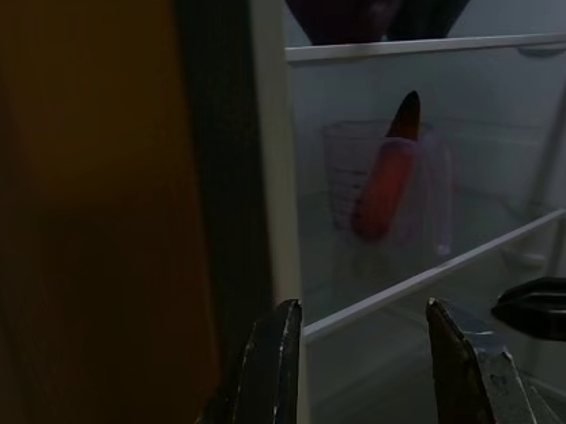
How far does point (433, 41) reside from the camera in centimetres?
38.9

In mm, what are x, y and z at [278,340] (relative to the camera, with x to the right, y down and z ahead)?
(-1, 21, 87)

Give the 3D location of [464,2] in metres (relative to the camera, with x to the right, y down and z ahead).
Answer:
(0.147, -0.169, 0.440)

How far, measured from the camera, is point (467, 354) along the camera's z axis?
8.1cm

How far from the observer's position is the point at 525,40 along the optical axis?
1.517ft

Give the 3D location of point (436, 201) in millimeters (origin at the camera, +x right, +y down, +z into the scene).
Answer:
(130, -9, 453)

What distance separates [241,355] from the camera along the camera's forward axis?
3.43 inches

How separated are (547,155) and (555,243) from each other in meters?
0.10

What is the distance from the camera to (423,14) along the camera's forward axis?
448 millimetres

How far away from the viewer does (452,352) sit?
0.09 meters

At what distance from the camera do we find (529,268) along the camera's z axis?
591mm

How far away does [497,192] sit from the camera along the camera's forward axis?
1.994 ft

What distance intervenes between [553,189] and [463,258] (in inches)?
7.01

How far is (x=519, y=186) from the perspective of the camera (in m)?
0.59
